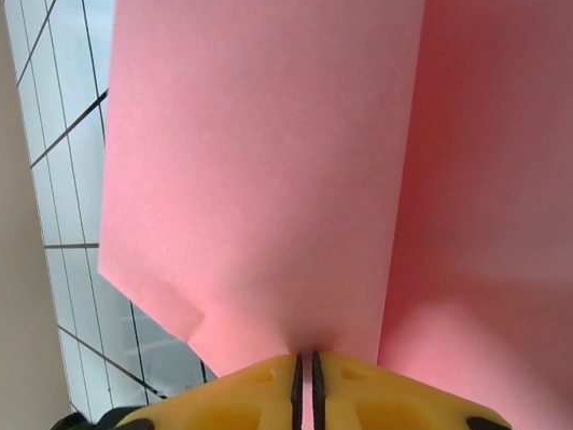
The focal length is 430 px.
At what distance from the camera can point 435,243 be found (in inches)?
4.16

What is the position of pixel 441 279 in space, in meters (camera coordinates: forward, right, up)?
(0.106, 0.039, -0.016)

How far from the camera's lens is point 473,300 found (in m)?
0.100

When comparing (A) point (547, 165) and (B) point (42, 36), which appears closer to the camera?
(A) point (547, 165)

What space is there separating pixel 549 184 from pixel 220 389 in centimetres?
7.4

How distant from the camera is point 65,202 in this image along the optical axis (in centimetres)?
41.7

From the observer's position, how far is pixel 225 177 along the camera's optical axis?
0.120 metres

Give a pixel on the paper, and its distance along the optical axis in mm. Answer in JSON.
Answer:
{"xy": [267, 149], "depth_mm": 110}

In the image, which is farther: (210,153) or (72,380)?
(72,380)

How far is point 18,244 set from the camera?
0.611 metres

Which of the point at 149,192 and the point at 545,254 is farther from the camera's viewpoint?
the point at 149,192

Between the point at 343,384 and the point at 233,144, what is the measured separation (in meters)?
0.069

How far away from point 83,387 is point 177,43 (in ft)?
1.512

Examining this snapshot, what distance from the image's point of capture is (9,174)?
0.608 meters

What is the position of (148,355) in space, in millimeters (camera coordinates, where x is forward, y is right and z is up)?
(286, -93, -94)

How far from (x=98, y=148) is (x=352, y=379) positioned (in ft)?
0.946

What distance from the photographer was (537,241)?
0.284 ft

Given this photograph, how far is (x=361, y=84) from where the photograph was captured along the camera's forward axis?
100 mm
